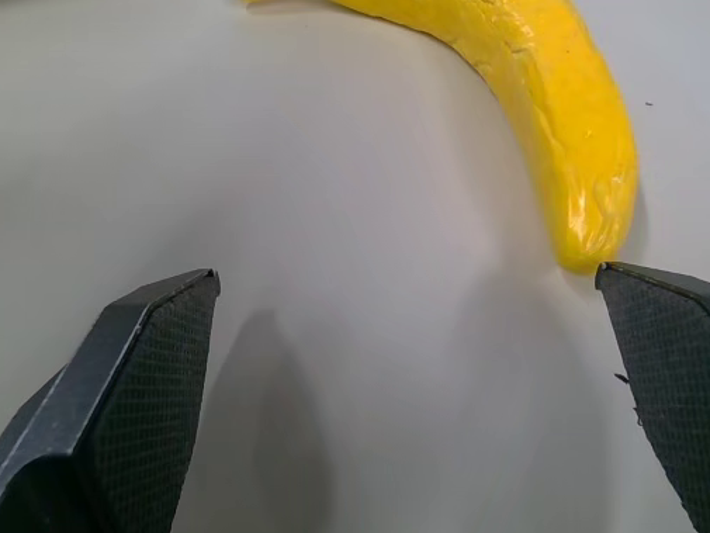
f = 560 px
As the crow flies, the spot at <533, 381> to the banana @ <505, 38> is 8.8cm.
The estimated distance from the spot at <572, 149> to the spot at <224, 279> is 8.2cm.
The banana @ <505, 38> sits 14.2cm from the camera.
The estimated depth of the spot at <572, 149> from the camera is 12.1cm.
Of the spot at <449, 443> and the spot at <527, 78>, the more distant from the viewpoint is the spot at <527, 78>.
